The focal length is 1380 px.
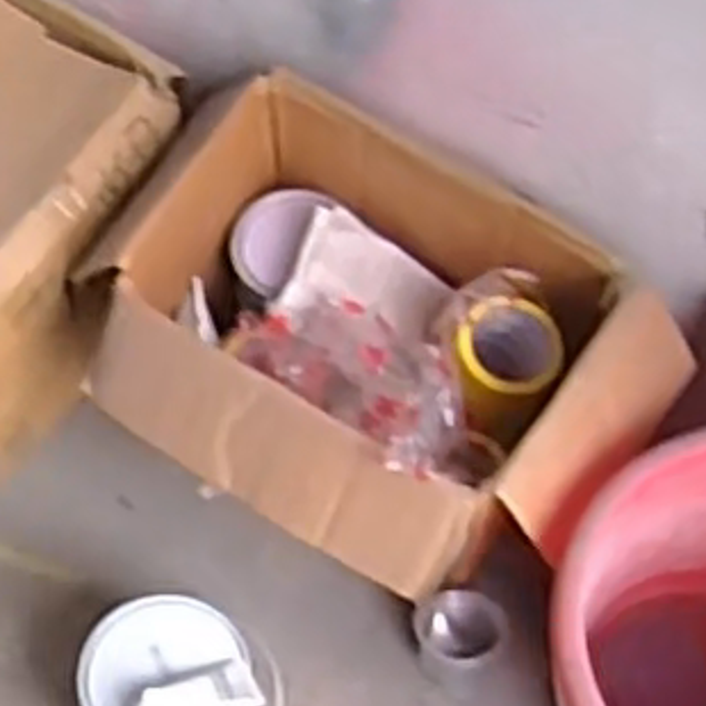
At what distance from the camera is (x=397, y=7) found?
4.133 ft

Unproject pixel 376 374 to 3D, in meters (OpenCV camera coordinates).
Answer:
(0.022, 0.021, 1.301)

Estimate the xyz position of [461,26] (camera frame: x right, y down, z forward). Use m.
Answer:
(0.095, -0.288, 1.230)

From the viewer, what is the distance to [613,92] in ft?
3.924

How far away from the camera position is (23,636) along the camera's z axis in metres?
1.432

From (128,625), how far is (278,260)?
395 millimetres

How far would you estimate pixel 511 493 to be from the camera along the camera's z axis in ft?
3.828

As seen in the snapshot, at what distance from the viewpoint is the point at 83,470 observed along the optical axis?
5.003 feet

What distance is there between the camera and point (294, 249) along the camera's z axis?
1389 mm

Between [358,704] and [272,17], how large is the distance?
695 millimetres

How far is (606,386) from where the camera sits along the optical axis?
1.195 metres

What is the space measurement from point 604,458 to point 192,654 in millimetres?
407

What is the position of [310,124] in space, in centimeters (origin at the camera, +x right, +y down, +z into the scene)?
(-4.3, -23.0, 139.5)

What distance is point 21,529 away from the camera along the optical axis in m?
1.489

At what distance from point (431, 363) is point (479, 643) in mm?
345

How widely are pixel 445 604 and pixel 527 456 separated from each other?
0.269 meters

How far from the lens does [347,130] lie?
4.506ft
